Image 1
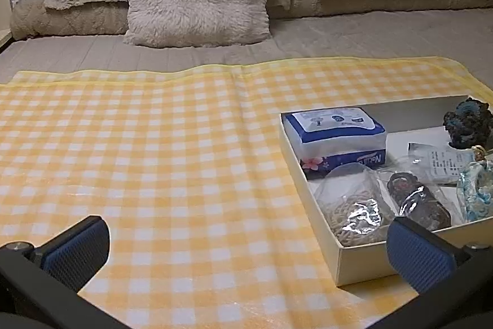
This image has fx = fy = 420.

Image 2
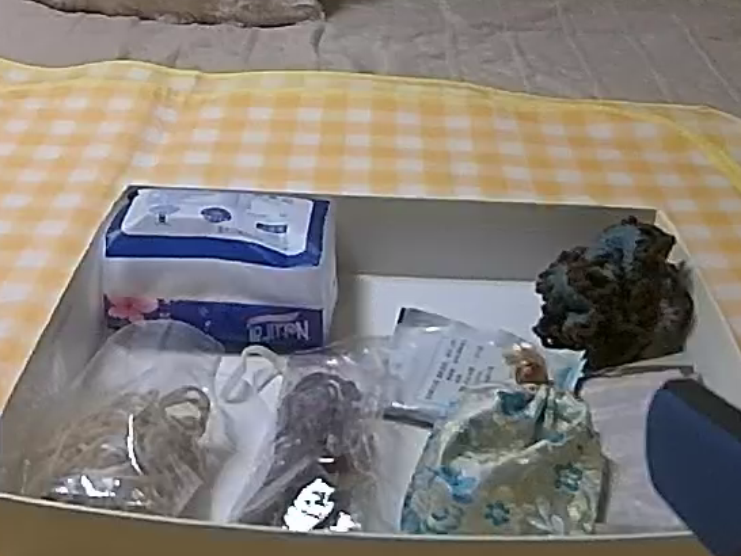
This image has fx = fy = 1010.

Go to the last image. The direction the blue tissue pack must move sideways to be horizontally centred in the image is right.
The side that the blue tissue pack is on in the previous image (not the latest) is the right.
